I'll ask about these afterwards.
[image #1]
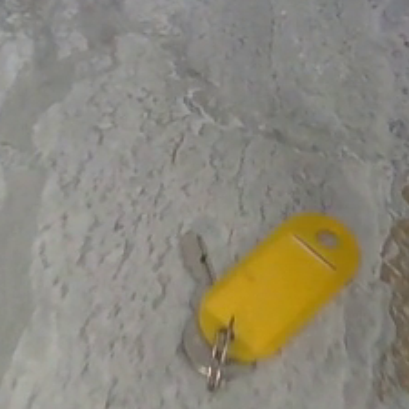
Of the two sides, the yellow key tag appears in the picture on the right.
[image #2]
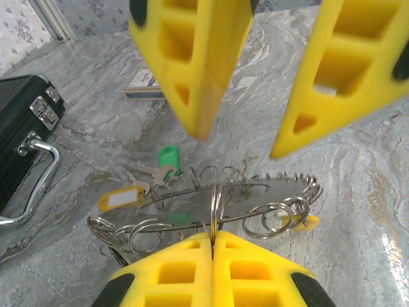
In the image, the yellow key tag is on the left.
